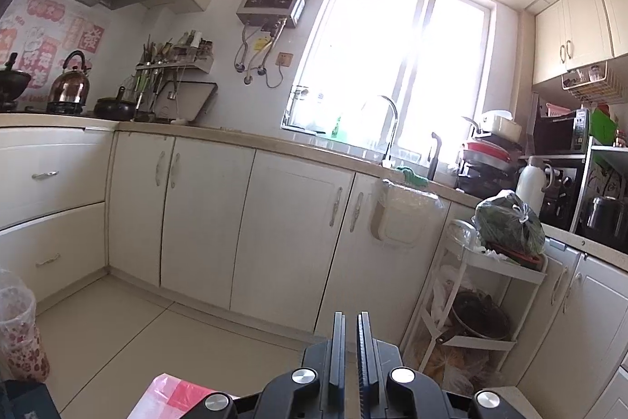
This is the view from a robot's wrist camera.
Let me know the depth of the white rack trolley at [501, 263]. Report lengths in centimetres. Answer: 74.3 cm
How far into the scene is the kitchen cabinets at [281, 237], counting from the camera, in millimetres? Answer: 994 mm
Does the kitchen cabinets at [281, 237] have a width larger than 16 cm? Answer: yes
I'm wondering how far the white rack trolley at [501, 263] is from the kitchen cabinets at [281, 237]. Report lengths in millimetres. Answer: 749 mm
